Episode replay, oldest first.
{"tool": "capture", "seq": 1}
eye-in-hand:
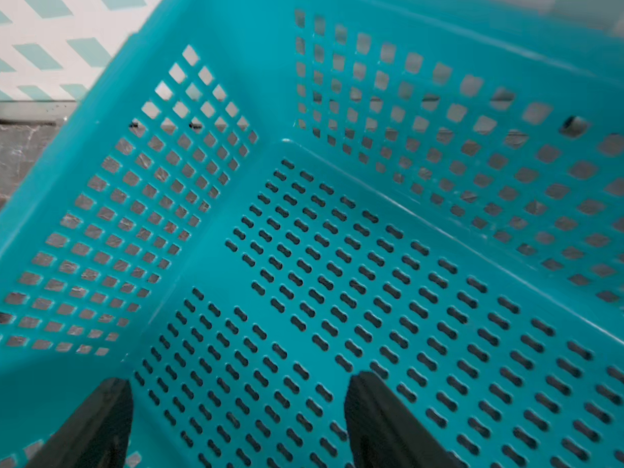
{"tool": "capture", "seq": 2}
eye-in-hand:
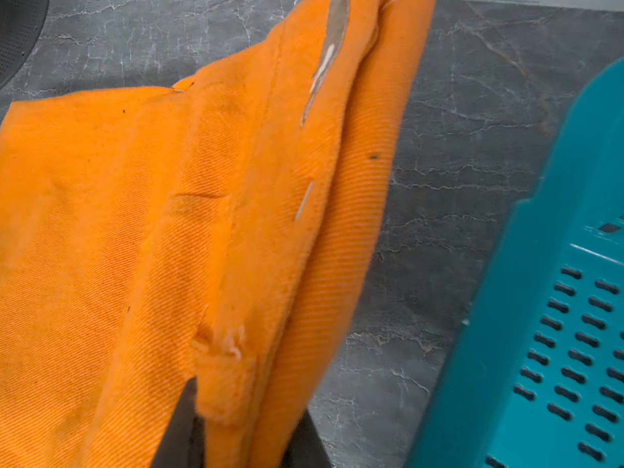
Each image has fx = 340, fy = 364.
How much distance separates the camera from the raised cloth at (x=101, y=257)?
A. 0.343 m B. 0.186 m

B

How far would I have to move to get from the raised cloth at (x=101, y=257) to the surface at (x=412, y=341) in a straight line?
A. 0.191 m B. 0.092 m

A

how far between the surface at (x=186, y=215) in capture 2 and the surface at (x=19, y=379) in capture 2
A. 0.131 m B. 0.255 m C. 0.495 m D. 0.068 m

A

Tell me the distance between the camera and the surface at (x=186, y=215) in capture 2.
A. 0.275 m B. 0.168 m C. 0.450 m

B

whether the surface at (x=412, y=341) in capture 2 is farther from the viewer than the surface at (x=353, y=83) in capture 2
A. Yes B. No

A

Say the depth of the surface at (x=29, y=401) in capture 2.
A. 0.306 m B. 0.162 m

B

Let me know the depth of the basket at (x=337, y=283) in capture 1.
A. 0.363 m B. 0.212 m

B

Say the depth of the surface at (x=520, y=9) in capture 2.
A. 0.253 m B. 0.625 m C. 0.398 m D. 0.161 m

A

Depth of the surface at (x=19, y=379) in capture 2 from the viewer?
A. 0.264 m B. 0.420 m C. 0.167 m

C

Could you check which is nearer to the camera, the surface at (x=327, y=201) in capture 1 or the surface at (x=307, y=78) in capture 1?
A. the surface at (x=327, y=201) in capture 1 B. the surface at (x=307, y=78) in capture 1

B

